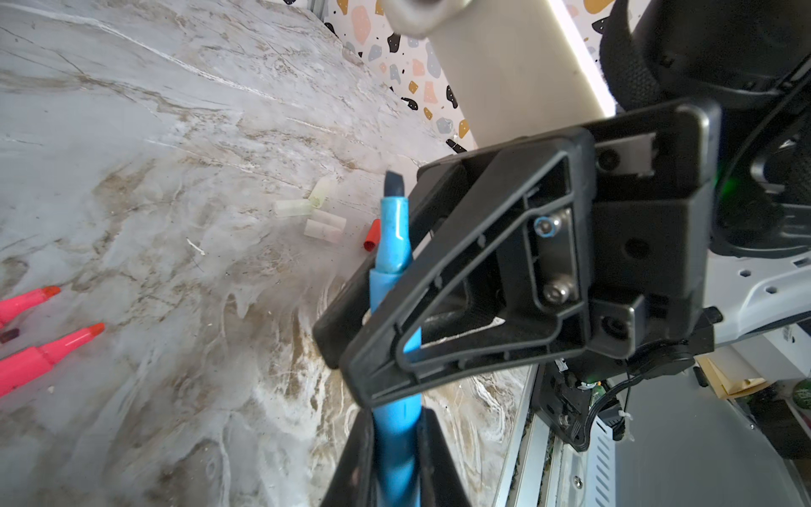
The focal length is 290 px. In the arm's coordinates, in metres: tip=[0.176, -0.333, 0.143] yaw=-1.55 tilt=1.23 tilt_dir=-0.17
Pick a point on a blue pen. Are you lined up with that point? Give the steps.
Blue pen: pixel (395, 416)
Going straight down, the gripper lands at: (398, 432)
Error right in the image ~ -0.007 m
Error up in the image ~ 0.001 m
Image right, in the arm's axes = (cos(yaw), sin(yaw)) = (cos(-1.55), sin(-1.55)) = (0.021, -1.000)
Image up, in the arm's axes = (-sin(yaw), cos(yaw)) = (1.000, 0.021)
Move = error right * image right + error up * image up = -0.007 * (0.021, -1.000) + 0.001 * (1.000, 0.021) = (0.001, 0.007) m
Target = tip + move = (0.176, -0.333) + (0.001, 0.007) = (0.177, -0.326) m
Length of the move = sqrt(0.001**2 + 0.007**2) = 0.007 m
Lined up (within 0.02 m)? 0.007 < 0.02, so yes
